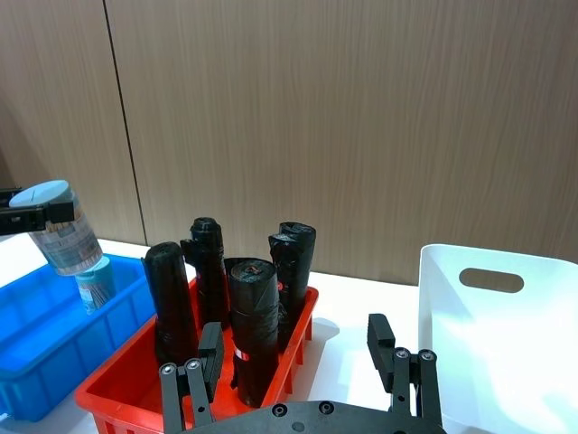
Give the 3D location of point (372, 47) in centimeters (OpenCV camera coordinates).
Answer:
(12.0, -24.1, 50.0)

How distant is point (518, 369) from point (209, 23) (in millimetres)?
654

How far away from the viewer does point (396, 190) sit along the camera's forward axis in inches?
22.13

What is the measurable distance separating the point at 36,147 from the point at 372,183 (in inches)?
27.98

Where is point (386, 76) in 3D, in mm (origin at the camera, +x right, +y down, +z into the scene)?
(141, -203, 508)

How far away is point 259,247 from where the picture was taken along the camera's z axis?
0.679 meters

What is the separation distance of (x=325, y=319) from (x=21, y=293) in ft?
1.428

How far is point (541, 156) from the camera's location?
0.484 meters

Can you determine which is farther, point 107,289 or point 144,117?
point 144,117

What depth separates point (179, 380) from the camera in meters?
0.134

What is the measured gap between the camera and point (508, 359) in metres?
0.448

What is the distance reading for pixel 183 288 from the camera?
38.4cm

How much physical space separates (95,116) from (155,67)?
6.88 inches

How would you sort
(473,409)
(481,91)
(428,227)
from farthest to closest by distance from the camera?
(428,227) > (481,91) > (473,409)

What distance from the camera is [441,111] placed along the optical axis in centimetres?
50.3

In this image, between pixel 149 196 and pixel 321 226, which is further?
pixel 149 196

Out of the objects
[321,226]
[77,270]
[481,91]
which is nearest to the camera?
[77,270]

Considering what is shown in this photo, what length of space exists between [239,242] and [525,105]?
19.86 inches

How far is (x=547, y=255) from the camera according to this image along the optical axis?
1.732ft

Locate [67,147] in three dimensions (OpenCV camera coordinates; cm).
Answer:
(-46.0, -14.5, 73.5)

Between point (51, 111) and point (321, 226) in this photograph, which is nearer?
point (321, 226)

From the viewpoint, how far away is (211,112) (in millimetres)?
611

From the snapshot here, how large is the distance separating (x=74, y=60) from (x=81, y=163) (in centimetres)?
20.0
